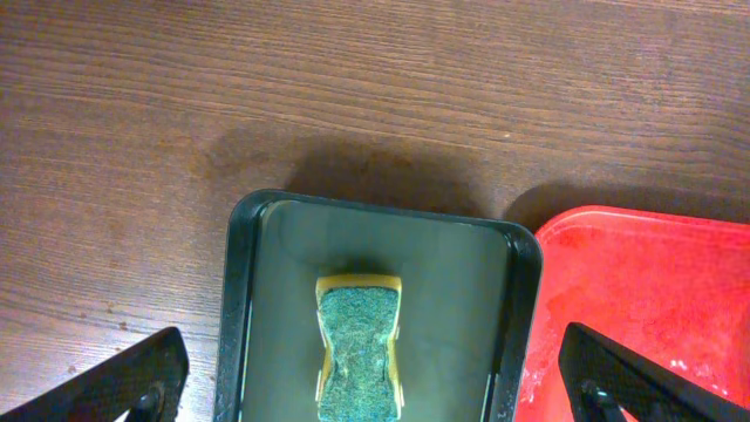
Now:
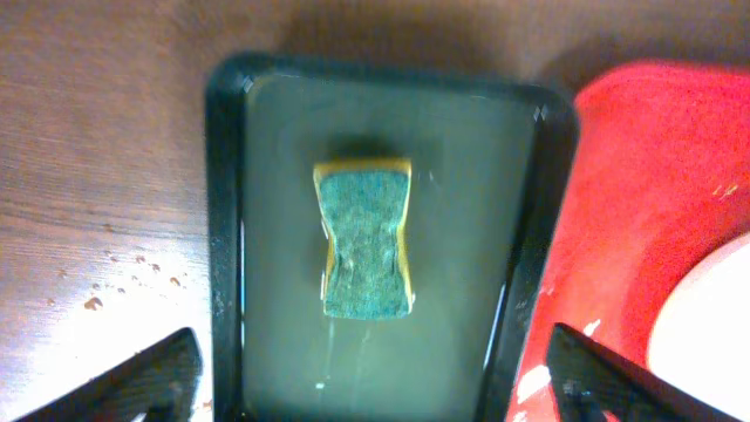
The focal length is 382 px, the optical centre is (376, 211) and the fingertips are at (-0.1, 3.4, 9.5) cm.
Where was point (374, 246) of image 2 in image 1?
[367, 355]
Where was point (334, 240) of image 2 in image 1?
[331, 348]
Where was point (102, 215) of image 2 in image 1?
[120, 314]
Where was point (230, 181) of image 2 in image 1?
[242, 291]
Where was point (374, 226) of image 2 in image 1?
[367, 336]
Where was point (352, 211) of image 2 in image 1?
[348, 322]
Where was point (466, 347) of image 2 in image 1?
out of view
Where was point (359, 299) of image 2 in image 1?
[351, 405]
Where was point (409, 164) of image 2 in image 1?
[399, 282]
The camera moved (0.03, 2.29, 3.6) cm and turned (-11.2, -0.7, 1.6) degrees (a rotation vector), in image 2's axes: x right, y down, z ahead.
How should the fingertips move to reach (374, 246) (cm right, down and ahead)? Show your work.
In image 1: (367, 355)
Lens distortion: small
With the camera's turn undone = (367, 355) rotated by (11.2, 0.7, -1.6) degrees = (375, 275)
Disparity in y = 275 − 246 = 29 px
Pixels from centre = 275 − 211 = 64 px
Depth = (focal length × move down − pixels from centre × move ahead) / disparity = (382 × 2.29 − 64 × 3.6) / 29 = (874.78 − 230.4) / 29 = 644.38 / 29 = 22.2 cm
Right of the camera = (x − centre x) × depth / focal length = (374 − 376) × 22.2 / 382 = -0.1 cm
Down from the camera = (y − centre y) × depth / focal length = (246 − 211) × 22.2 / 382 = 2.0 cm
Offset = (right, down, depth) − fingertips = (-0.1, 2.0, 22.2) − (-0.1, 3.4, 9.5) = (0.0, -1.4, 12.7) cm
Would the fingertips close on that exact spot? no
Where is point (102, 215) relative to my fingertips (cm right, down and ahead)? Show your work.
In image 1: (120, 314)
Lens distortion: small
With the camera's turn undone = (120, 314) rotated by (11.2, 0.7, -1.6) degrees = (137, 243)
Disparity in x = 137 − 102 = 35 px
Pixels from centre = 137 − 376 = -239 px
Depth = (focal length × move right − pixels from centre × move ahead) / disparity = (382 × 0.03 − (-239) × 3.6) / 35 = (11.46 − (-860.4)) / 35 = 871.86 / 35 = 24.9 cm
Right of the camera ≈ -18.1 cm
Down from the camera ≈ 0.2 cm
Offset = (right, down, depth) − fingertips = (-18.1, 0.2, 24.9) − (-0.1, 3.4, 9.5) = (-18.0, -3.2, 15.4) cm
Would the fingertips close on that exact spot? no
